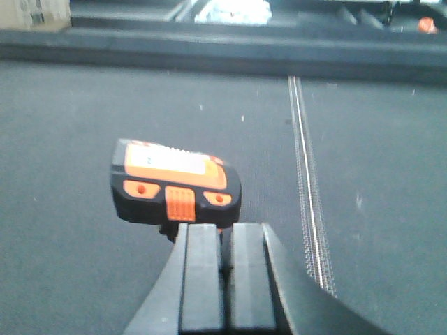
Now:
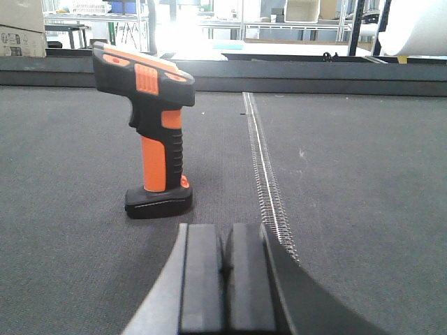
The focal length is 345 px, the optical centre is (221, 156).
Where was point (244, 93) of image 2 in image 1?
[289, 80]
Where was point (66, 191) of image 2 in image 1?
[92, 262]
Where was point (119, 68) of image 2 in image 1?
[146, 202]
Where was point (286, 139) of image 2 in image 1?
[340, 171]
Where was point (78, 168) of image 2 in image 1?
[105, 218]
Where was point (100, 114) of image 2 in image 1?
[129, 118]
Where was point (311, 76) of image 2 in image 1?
[373, 62]
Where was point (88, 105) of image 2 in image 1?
[116, 99]
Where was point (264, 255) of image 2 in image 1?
on the gripper
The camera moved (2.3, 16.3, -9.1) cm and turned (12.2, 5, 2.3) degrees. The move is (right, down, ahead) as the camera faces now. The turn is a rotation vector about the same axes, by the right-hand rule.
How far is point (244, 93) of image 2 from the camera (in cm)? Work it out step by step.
Same point in image 1: (289, 80)
Lens distortion: small
With the camera's turn undone = (289, 80) rotated by (-12.2, -5, -2.3) degrees = (255, 153)
Disparity in y = 153 - 93 = 60 px
Pixels from centre = 153 - 156 = -3 px
Depth = (focal length * move down - pixels from centre * move ahead) / disparity = (345 * 16.3 - (-3) * (-9.1)) / 60 = (5623.5 - 27.3) / 60 = 5596.2 / 60 = 93.3 cm
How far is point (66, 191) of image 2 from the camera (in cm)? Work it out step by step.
Same point in image 1: (92, 262)
Lens distortion: small
With the camera's turn undone = (92, 262) rotated by (-12.2, -5, -2.3) degrees = (48, 363)
Disparity in y = 363 - 191 = 172 px
Pixels from centre = 363 - 156 = 207 px
Depth = (focal length * move down - pixels from centre * move ahead) / disparity = (345 * 16.3 - 207 * (-9.1)) / 172 = (5623.5 - (-1883.7)) / 172 = 7507.2 / 172 = 43.6 cm
